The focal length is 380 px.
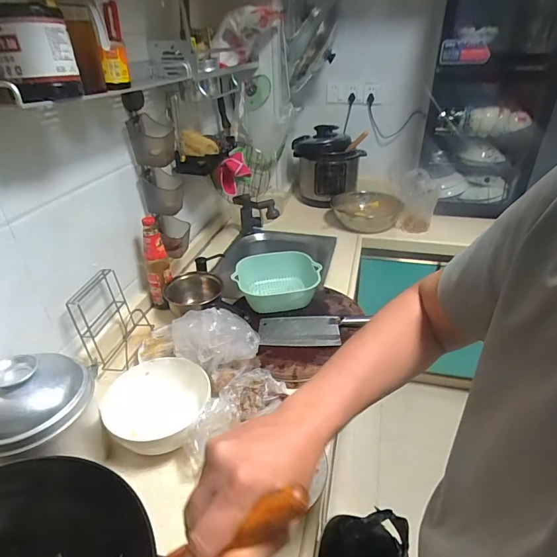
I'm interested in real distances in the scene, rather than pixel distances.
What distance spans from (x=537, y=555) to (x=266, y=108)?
5.222 feet

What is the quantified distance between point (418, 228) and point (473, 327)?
4.265ft

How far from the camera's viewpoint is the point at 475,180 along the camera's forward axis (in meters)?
1.701

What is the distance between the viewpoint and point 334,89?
1.862m

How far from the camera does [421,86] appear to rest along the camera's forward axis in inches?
77.18

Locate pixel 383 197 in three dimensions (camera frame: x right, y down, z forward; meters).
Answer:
(0.447, -0.346, 1.631)

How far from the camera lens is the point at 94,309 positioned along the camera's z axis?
3.111 feet

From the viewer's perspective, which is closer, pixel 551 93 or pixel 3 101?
pixel 3 101

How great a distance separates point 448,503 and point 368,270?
1.241 meters

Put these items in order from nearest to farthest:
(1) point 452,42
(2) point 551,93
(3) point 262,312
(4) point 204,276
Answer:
1. (3) point 262,312
2. (4) point 204,276
3. (1) point 452,42
4. (2) point 551,93

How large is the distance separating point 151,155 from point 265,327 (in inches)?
21.20

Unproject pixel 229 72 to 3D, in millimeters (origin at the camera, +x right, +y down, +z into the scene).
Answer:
(-167, -708, 1314)

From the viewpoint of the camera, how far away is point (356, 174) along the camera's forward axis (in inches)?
75.34

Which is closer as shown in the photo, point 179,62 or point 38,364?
point 38,364

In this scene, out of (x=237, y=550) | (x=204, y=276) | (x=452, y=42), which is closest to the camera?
(x=237, y=550)

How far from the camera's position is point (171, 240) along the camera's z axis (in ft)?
3.696

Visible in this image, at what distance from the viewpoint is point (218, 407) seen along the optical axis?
695 millimetres

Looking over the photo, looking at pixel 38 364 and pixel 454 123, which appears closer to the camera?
pixel 38 364

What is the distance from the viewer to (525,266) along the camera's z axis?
282 millimetres

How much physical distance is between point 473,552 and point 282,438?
162 millimetres

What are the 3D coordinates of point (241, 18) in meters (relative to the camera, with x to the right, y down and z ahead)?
(-0.117, -0.827, 1.217)

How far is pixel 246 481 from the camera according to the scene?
262 mm

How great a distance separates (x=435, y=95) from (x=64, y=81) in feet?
4.482
